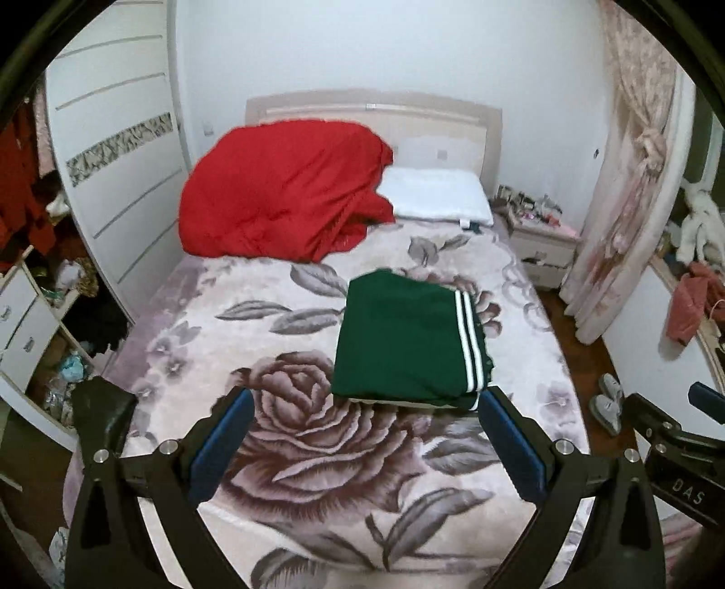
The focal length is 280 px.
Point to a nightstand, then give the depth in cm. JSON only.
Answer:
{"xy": [543, 244], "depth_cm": 121.8}

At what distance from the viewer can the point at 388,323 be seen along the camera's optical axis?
0.570 metres

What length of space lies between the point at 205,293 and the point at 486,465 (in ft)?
3.025

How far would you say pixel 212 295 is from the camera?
0.801m

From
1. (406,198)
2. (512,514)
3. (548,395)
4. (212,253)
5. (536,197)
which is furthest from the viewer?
(536,197)

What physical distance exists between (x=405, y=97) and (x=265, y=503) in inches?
62.36

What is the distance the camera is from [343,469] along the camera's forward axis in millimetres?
471

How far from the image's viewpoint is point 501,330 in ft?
2.351

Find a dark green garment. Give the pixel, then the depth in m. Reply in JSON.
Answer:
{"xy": [403, 339], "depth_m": 0.544}

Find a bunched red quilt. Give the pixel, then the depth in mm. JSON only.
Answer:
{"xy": [281, 190], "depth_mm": 910}

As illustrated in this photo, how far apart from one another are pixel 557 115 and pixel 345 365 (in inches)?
65.91

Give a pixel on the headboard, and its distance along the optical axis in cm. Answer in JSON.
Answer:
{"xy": [375, 113], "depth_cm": 111.2}

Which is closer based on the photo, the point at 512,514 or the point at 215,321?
the point at 512,514

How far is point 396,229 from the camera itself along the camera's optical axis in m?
1.050

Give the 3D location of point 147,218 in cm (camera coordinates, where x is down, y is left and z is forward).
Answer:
(-50.5, 121.2, 114.9)

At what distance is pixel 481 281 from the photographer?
0.859m

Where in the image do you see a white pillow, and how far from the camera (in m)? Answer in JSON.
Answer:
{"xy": [439, 200], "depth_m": 1.126}

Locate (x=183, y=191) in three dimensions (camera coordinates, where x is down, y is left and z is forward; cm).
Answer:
(-51.1, 78.7, 94.9)

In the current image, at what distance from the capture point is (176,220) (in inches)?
55.22

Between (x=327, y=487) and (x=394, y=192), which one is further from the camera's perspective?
(x=394, y=192)

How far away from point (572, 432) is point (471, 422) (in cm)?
28.9

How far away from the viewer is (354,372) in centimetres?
50.9

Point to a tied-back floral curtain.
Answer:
[635,181]
